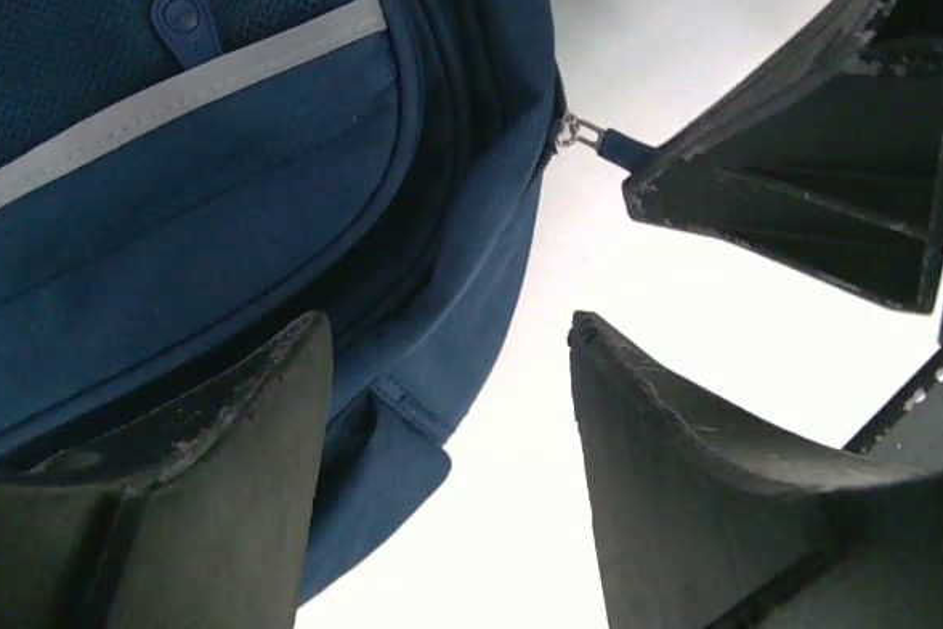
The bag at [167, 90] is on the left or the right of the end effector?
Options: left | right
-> left
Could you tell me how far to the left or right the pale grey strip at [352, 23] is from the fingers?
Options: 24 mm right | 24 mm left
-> 24 mm left
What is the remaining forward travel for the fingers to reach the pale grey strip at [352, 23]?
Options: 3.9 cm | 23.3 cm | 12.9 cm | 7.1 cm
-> 7.1 cm
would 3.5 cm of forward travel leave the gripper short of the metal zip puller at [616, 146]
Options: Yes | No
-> Yes
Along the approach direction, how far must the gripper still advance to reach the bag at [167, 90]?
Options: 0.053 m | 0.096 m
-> 0.053 m
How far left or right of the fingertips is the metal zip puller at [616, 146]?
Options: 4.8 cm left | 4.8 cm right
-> 4.8 cm right
